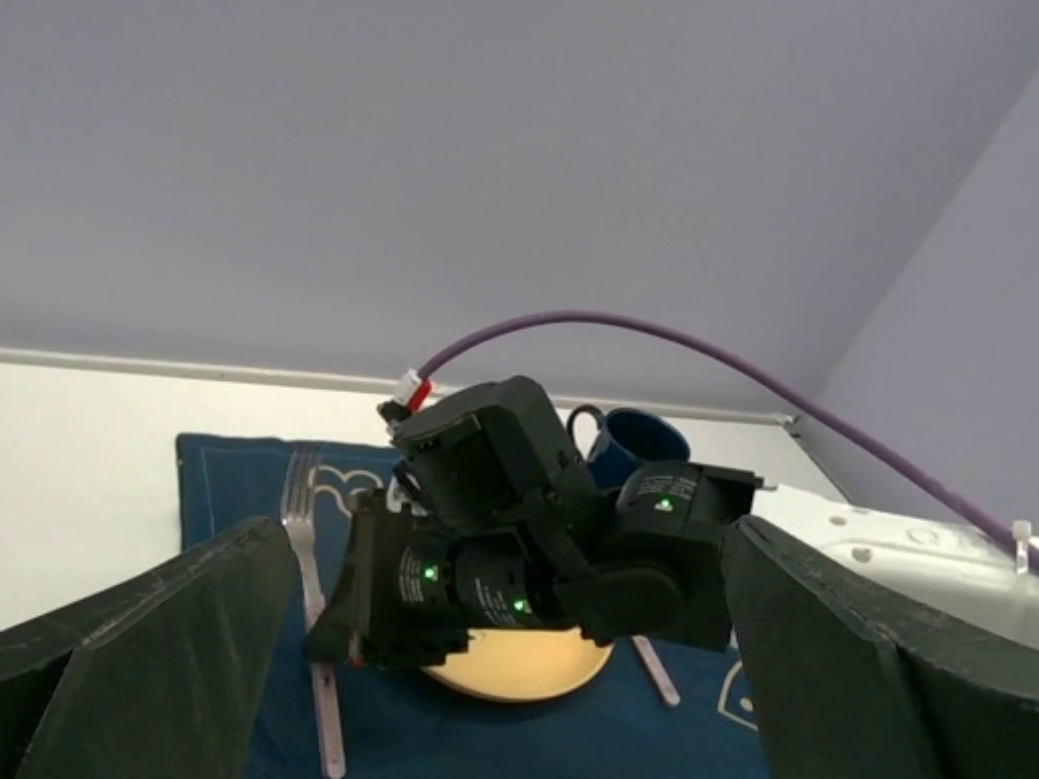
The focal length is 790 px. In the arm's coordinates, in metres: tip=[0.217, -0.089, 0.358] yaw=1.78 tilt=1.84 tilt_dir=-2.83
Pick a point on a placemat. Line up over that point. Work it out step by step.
Placemat: at (452, 771)
Where the gripper would land: below the picture
Error right in the picture ≈ 0.077 m
Error up in the picture ≈ 0.180 m
Picture right, in the arm's axes = (cos(yaw), sin(yaw)) = (cos(1.78), sin(1.78)) = (-0.208, 0.978)
Picture up, in the arm's axes = (-sin(yaw), cos(yaw)) = (-0.978, -0.208)
Move = error right × picture right + error up × picture up = 0.077 × (-0.208, 0.978) + 0.180 × (-0.978, -0.208) = (-0.192, 0.038) m
Goal = tip + move = (0.217, -0.089) + (-0.192, 0.038) = (0.025, -0.051) m
Length of the move = √((-0.192)² + 0.038²) = 0.196 m
Lined up to begin with (within 0.02 m)? 0.196 ≥ 0.02, so no
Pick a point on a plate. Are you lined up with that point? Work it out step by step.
Plate: at (505, 666)
Where the gripper would land: below the picture
Error right in the picture ≈ 0.107 m
Error up in the picture ≈ 0.267 m
Picture right, in the arm's axes = (cos(yaw), sin(yaw)) = (cos(1.78), sin(1.78)) = (-0.208, 0.978)
Picture up, in the arm's axes = (-sin(yaw), cos(yaw)) = (-0.978, -0.208)
Move = error right × picture right + error up × picture up = 0.107 × (-0.208, 0.978) + 0.267 × (-0.978, -0.208) = (-0.283, 0.049) m
Goal = tip + move = (0.217, -0.089) + (-0.283, 0.049) = (-0.066, -0.040) m
Length of the move = √((-0.283)² + 0.049²) = 0.287 m
Lined up (within 0.02 m)? 0.287 ≥ 0.02, so no
